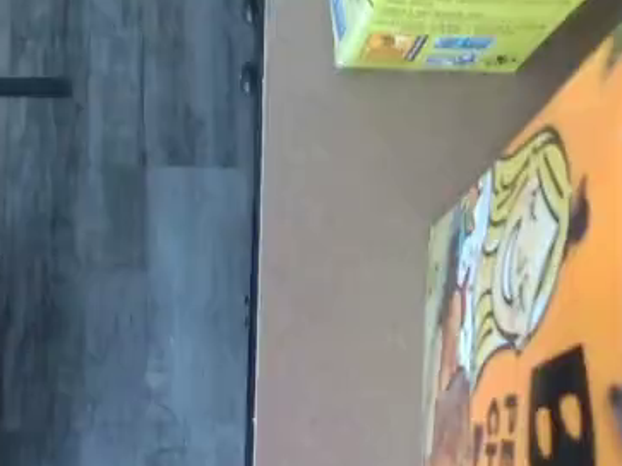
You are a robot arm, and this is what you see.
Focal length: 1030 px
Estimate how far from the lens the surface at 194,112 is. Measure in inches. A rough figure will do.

Estimated at 40 inches.

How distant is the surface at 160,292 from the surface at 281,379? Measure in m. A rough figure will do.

~0.74 meters

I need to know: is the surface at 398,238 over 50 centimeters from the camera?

nope

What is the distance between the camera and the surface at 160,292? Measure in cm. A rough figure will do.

It's 99 centimeters away.

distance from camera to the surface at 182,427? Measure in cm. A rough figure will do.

About 97 centimeters.

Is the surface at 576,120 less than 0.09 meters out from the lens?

nope

